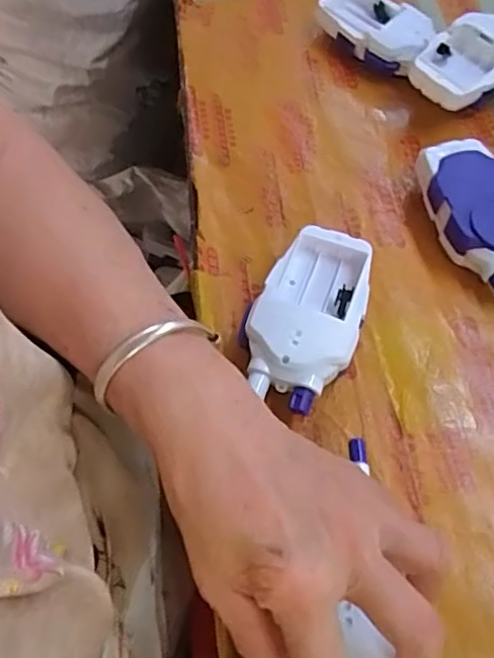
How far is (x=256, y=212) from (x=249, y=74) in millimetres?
156

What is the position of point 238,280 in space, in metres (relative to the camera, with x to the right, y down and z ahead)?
(-0.005, -0.033, 0.394)

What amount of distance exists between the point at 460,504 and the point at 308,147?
0.929 feet

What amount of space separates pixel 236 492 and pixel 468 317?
221 mm

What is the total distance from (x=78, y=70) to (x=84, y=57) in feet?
0.063

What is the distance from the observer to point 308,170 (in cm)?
44.1

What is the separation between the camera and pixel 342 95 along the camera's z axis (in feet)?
1.588

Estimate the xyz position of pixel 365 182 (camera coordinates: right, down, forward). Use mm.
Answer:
(91, -111, 433)

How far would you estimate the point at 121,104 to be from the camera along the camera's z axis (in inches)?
31.30

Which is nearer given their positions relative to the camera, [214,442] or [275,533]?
[275,533]

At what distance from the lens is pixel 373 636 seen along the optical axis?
0.257 meters

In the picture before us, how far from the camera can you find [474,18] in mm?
450

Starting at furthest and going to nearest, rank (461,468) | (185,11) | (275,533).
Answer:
(185,11) > (461,468) > (275,533)

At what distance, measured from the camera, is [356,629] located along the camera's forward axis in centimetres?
25.9

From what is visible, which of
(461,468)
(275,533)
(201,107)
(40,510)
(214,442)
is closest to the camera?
(275,533)

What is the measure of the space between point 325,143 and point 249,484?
12.03 inches

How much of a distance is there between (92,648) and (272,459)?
11.9 cm

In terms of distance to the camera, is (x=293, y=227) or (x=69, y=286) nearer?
(x=69, y=286)

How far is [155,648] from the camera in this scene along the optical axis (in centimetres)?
31.5

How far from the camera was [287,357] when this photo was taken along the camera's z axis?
32.8cm

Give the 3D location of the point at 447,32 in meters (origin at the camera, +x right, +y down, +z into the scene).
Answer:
(0.163, -0.240, 0.457)

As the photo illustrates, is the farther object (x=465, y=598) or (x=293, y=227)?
(x=293, y=227)

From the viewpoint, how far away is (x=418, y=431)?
1.112ft
